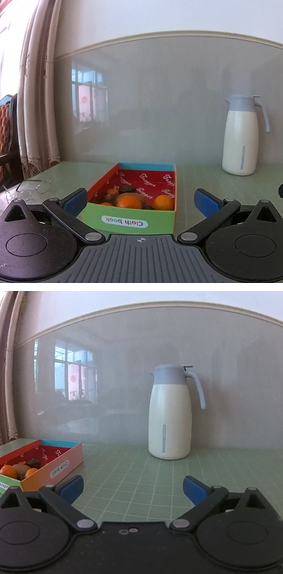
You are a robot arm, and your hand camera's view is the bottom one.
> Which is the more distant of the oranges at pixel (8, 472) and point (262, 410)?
point (262, 410)
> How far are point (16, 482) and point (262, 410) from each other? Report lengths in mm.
~737 mm
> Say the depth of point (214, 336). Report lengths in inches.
~18 in
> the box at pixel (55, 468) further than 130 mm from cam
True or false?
true
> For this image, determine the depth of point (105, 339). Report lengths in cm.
~55 cm
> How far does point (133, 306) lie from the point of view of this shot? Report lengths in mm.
~491 mm
